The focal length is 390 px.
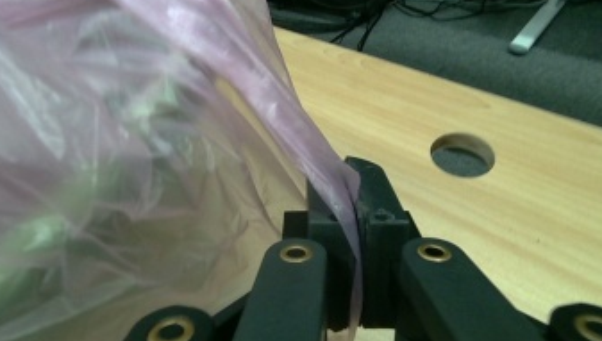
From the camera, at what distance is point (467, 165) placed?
311 millimetres

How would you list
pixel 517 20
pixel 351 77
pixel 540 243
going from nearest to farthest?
pixel 540 243, pixel 351 77, pixel 517 20

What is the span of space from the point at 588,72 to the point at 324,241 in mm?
1611

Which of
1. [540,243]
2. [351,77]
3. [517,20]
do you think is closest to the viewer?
[540,243]

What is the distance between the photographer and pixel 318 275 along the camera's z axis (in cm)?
6.4

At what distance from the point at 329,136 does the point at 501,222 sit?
0.496 ft

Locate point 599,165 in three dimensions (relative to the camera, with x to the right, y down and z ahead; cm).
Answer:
(22.6, -0.4, 28.8)

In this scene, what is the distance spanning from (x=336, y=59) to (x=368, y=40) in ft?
4.17

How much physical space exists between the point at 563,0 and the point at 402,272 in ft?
6.43

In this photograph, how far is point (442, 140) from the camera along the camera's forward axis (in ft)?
1.07

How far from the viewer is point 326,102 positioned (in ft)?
1.22

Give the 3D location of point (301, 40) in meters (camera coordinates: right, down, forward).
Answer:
(0.000, -0.154, 0.452)

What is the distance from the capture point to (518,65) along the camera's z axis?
4.495 ft

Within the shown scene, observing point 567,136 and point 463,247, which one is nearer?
point 463,247

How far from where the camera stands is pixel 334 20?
1.65 meters

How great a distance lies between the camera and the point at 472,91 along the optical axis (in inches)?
14.08

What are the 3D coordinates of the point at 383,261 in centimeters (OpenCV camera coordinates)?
(1.6, 1.8, 7.8)

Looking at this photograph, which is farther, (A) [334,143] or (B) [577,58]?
(B) [577,58]

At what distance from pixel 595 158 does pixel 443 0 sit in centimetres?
165.4

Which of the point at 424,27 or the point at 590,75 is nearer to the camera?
the point at 590,75

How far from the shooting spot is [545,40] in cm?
144.0

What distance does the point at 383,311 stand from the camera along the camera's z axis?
79 mm

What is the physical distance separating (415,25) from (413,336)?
68.50 inches
